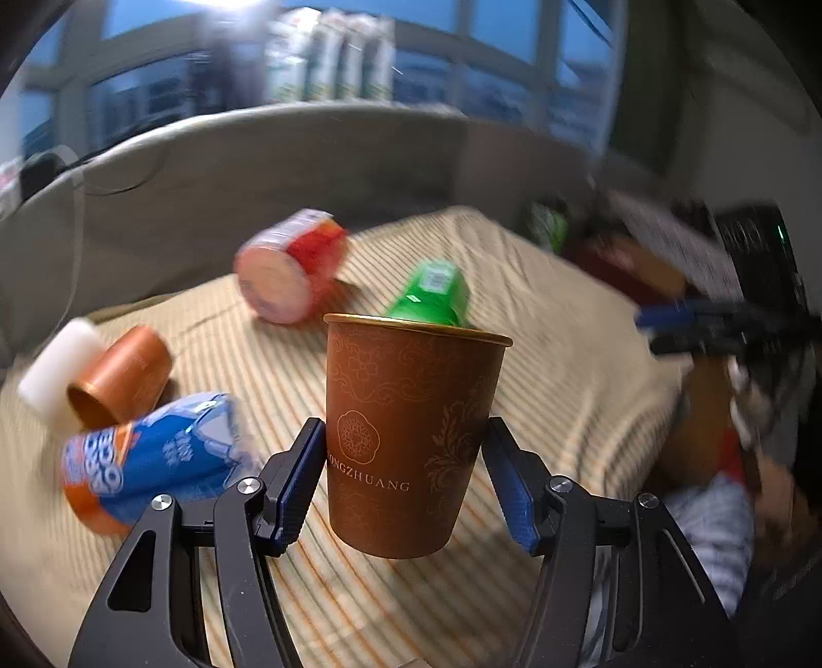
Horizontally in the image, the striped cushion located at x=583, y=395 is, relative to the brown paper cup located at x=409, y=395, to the right.
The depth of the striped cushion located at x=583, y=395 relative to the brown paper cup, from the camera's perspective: farther.
